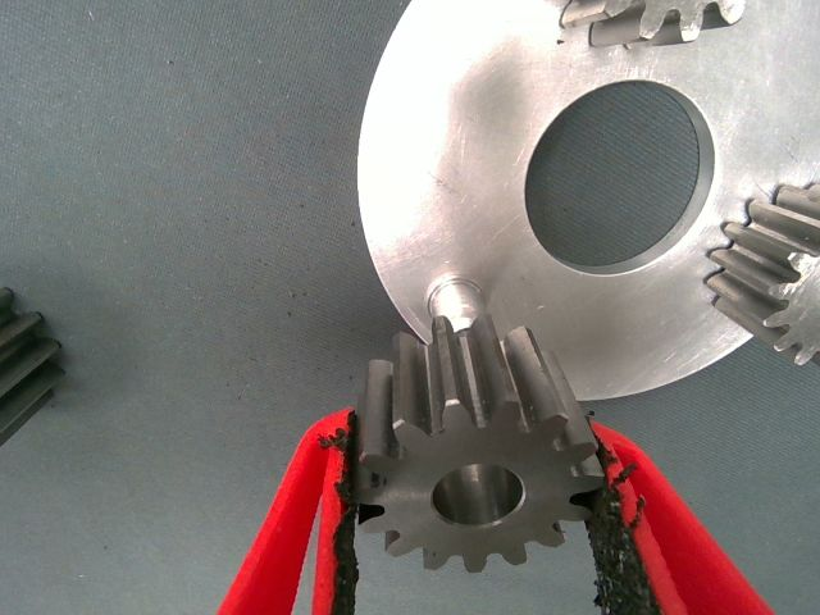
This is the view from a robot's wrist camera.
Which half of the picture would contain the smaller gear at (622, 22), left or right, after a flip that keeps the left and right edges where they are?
Right.
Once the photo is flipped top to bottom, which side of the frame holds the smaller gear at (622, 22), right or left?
Right.
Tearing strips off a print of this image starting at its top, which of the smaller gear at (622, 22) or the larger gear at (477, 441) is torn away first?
The smaller gear.
